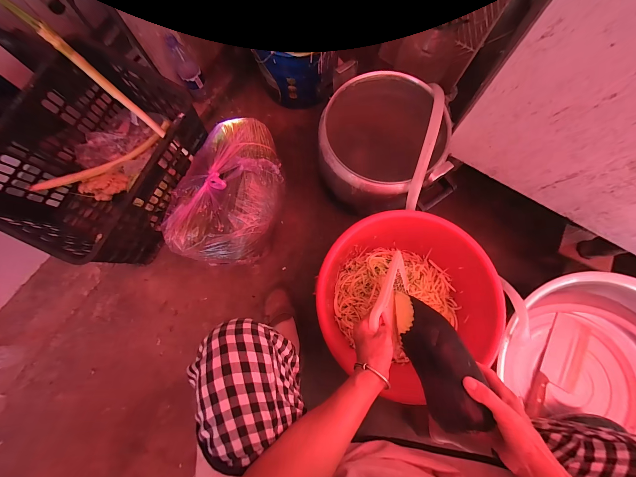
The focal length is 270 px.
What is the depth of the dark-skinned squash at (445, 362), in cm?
43.8
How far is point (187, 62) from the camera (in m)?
0.77
